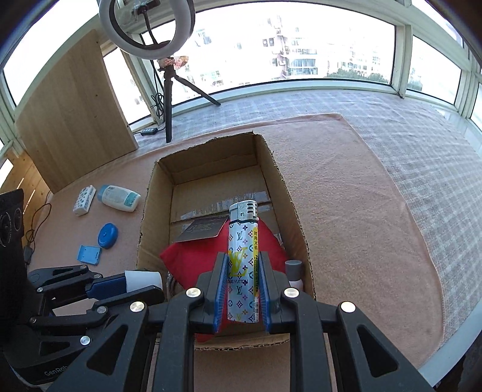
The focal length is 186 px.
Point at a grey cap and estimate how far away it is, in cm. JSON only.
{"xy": [294, 268], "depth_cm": 16.0}
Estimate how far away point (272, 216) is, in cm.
24.6
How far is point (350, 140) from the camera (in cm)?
30.8
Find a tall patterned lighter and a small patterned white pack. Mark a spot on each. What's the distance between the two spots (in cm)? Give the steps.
Tall patterned lighter: pixel (243, 265), depth: about 11.1 cm
Small patterned white pack: pixel (85, 200), depth: about 33.8 cm
Difference in the image plane: about 39.3 cm
Depth difference = 33.8 - 11.1 = 22.7 cm
Total distance = sqrt(difference in the image plane^2 + depth difference^2) = sqrt(39.3^2 + 22.7^2) = 45.4 cm
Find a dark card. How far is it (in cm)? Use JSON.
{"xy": [201, 230], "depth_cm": 19.8}
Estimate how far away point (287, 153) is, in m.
0.313
